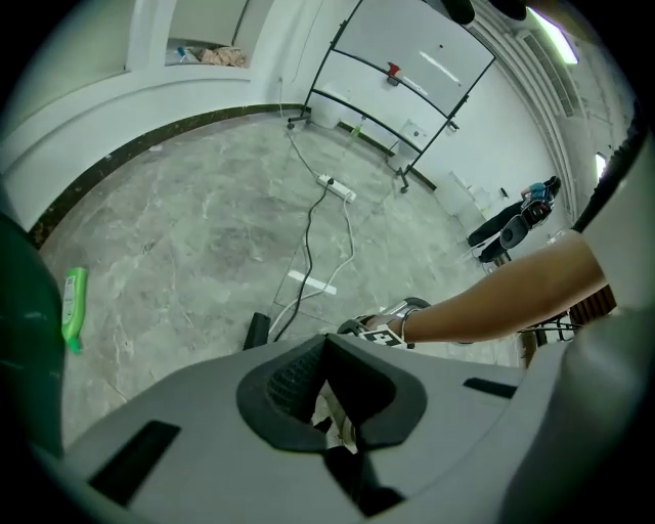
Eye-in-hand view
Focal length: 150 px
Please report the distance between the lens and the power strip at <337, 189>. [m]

0.818

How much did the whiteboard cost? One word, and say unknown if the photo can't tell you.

Unknown

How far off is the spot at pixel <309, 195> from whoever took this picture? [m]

0.734

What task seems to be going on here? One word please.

Unclear

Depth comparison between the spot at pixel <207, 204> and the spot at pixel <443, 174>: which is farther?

spot at pixel <443, 174>

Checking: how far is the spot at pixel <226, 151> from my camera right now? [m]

0.682

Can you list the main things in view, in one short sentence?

There's a green bottle, a wheeled whiteboard, a power strip with cables, someone's arm, a person by the far wall and part of the gripper over a grey marble-look floor.

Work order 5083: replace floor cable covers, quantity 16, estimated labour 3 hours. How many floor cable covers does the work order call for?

16 cable covers

